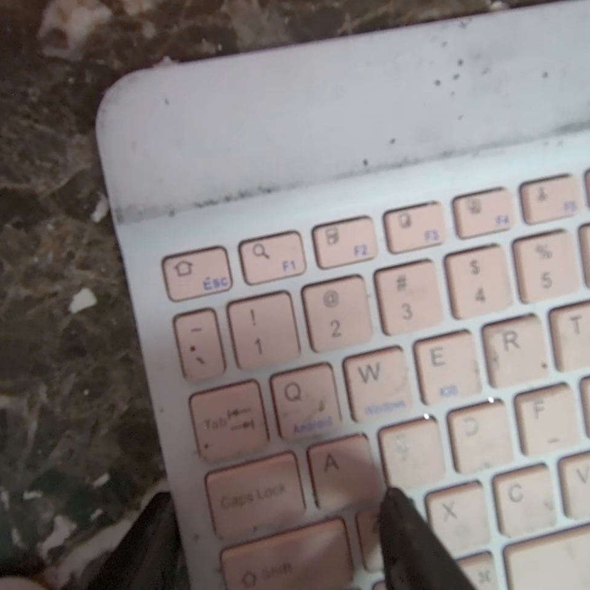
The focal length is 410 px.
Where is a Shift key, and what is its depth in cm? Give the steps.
Pixel: (295, 565)
Endpoints: (226, 585), (349, 550)
Span in pixels = √((349 − 226)² + (585 − 550)²) = 128 px
Physical span ≈ 2.8 cm
Distance = focal length × physical span ÷ span in pixels = 410 × 2.8 ÷ 128 = 9.0 cm
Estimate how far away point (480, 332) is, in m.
0.091
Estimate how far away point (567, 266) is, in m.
0.093
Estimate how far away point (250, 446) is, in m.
0.089
